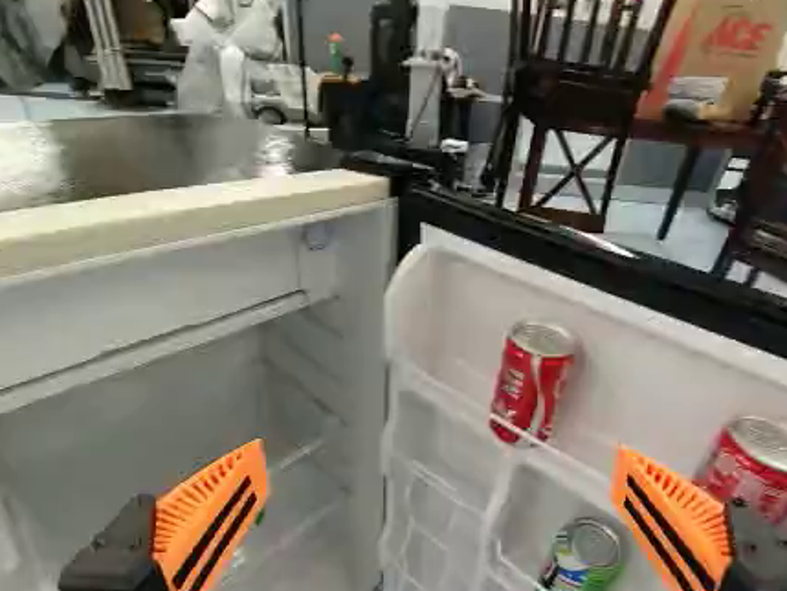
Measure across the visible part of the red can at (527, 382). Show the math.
True span ~ 5.4 cm
Opposite edges: (497, 375), (561, 391)
Apparent span = sqrt((561 - 497)**2 + (391 - 375)**2) = 66 px
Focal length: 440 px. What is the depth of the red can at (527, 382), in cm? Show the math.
Distance = focal length * true span / apparent span = 440 * 5.4 / 66 = 36.0 cm
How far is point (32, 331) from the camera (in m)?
0.34
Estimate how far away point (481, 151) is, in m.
3.21
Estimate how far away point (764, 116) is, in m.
2.09
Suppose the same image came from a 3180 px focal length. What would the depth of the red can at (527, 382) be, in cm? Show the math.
Distance = focal length * true span / apparent span = 3180 * 5.4 / 66 = 260.2 cm
